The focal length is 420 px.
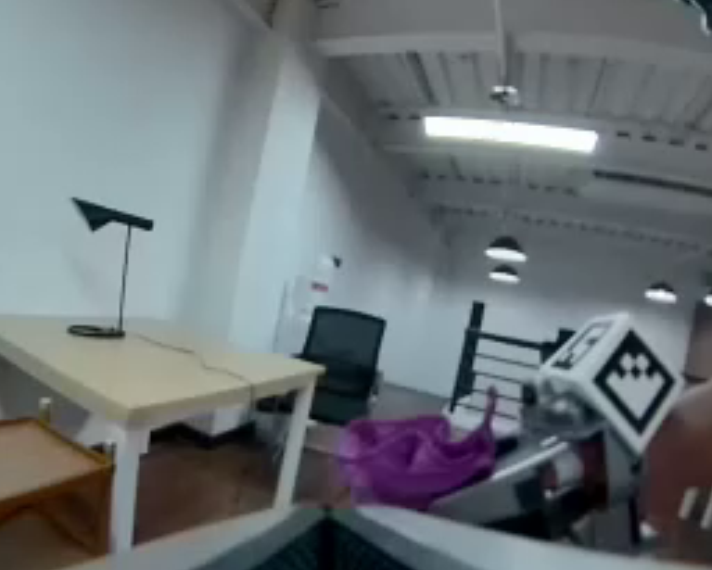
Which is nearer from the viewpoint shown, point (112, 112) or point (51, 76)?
point (51, 76)

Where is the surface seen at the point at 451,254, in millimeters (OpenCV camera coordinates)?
(1240, -396, 5441)

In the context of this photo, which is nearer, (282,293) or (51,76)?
(51,76)

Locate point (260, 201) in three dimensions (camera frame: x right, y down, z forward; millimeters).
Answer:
(-504, -451, 2177)

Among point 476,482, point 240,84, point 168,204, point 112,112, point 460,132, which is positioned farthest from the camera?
point 460,132

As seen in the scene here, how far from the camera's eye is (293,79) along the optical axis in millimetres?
2326

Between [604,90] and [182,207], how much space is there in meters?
3.140

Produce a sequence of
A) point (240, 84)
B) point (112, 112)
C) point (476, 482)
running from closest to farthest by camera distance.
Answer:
point (476, 482) → point (112, 112) → point (240, 84)

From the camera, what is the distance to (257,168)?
7.016 feet

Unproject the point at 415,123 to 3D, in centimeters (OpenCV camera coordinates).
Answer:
(63.4, -164.8, 420.6)

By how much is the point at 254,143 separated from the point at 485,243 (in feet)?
12.643

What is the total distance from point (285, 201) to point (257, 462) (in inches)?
58.33

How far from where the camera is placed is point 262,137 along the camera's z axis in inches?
85.01

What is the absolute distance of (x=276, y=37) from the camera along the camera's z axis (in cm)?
224.0

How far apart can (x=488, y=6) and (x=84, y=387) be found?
257.8 centimetres

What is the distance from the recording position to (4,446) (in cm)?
53.8

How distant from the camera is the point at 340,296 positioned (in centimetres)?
391.3

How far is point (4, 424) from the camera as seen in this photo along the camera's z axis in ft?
1.975

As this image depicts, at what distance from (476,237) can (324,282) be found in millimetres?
3156

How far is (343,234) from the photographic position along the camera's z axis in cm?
380.3

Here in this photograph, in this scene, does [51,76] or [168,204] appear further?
[168,204]

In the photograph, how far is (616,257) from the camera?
16.313ft

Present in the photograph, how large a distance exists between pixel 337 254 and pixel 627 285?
374.1 cm
